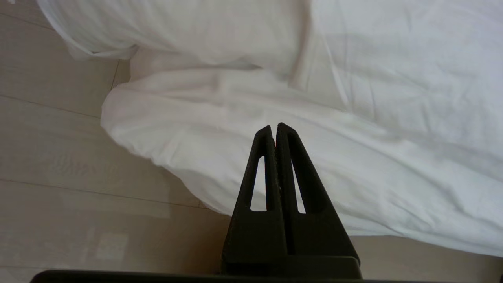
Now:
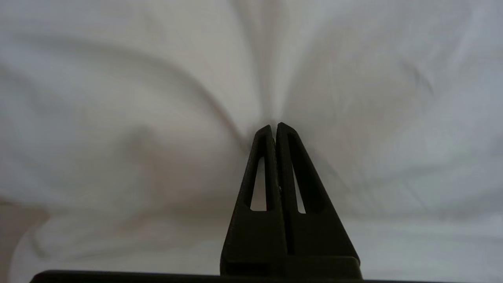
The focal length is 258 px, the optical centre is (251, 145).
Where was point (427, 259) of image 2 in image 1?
[359, 173]
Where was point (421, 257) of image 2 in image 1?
[356, 171]
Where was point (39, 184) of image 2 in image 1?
[135, 58]
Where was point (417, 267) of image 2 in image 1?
[352, 175]
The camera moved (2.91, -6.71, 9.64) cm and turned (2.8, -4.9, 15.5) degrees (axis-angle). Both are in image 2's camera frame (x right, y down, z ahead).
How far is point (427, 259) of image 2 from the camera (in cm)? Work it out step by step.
Same point in image 1: (359, 173)
Lens distortion: small
Without the rotation = (359, 173) rotated by (-2.8, 4.9, -15.5) degrees = (392, 153)
Disparity in y = 153 - 259 = -106 px
Pixels from centre = 153 - 145 = 8 px
Depth = (focal length * move down - pixels from centre * move ahead) / disparity = (258 * (-6.71) - 8 * 9.64) / (-106) = (-1731.18 - 77.12) / (-106) = -1808.3 / (-106) = 17.1 cm
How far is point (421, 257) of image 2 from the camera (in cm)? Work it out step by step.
Same point in image 1: (356, 171)
Lens distortion: small
Without the rotation = (356, 171) rotated by (-2.8, 4.9, -15.5) degrees = (388, 152)
Disparity in y = 152 - 257 = -105 px
Pixels from centre = 152 - 145 = 7 px
Depth = (focal length * move down - pixels from centre * move ahead) / disparity = (258 * (-6.71) - 7 * 9.64) / (-105) = (-1731.18 - 67.48) / (-105) = -1798.66 / (-105) = 17.1 cm
